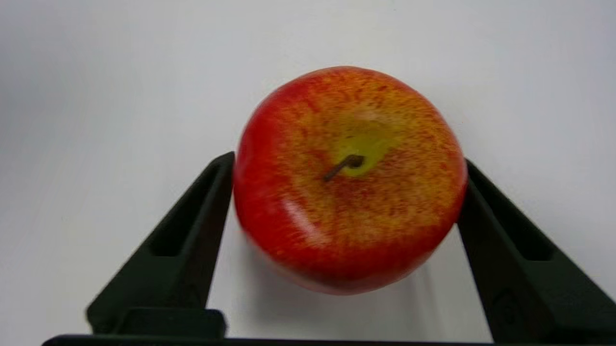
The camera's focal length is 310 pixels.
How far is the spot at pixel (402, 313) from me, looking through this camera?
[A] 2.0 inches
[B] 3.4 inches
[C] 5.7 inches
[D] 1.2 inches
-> C
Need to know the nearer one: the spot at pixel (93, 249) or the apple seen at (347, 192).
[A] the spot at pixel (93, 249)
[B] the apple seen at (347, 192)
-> B
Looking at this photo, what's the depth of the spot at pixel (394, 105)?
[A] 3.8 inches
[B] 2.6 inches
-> A
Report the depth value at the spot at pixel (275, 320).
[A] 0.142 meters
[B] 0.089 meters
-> A
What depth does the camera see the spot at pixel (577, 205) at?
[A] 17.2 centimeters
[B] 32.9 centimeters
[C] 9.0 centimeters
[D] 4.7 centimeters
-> A
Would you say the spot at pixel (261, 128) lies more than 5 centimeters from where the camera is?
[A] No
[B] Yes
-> B
